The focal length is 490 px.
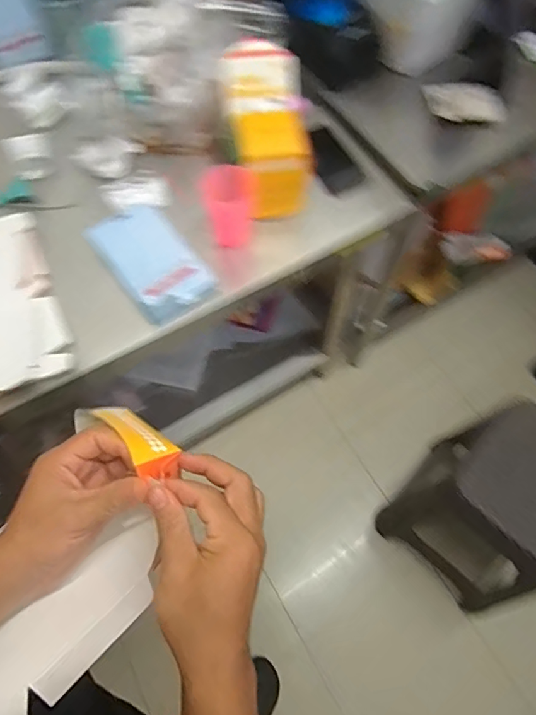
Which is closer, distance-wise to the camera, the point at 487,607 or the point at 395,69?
the point at 395,69

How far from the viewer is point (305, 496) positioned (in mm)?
1468

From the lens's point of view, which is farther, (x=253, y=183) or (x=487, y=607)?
(x=487, y=607)

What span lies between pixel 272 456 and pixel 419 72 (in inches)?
42.61

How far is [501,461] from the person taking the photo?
3.023 ft

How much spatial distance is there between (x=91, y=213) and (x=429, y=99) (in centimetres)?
65.3

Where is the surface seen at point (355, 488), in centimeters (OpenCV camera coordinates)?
(26.0, 38.6, 143.4)

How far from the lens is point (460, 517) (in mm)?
1290

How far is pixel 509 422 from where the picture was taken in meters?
0.944

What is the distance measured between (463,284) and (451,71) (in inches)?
37.01

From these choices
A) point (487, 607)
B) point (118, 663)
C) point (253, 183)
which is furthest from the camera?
point (487, 607)

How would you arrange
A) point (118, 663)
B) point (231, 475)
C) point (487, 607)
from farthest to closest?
1. point (487, 607)
2. point (118, 663)
3. point (231, 475)

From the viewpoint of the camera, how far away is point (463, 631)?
1.254 m

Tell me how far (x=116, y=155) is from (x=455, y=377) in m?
1.160

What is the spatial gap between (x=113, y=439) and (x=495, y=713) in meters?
1.288

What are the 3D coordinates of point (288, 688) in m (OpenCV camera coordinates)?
(0.054, 0.878, 1.287)

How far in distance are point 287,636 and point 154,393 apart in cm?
76.6

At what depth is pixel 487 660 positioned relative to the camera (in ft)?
3.961

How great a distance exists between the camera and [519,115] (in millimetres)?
908

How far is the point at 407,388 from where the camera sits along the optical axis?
153.2cm

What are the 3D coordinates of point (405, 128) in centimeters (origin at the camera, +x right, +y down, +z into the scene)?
(26.1, -43.4, 91.9)

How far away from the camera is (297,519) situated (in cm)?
144.3
